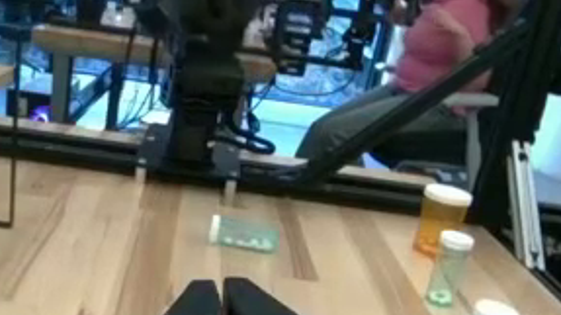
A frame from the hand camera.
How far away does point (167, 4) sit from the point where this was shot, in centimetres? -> 57 centimetres
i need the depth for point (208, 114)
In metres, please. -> 0.75 metres
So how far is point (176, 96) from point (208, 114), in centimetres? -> 4 centimetres
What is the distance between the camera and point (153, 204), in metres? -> 0.67 metres
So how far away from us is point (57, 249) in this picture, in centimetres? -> 52 centimetres
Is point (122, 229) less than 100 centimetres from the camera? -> yes
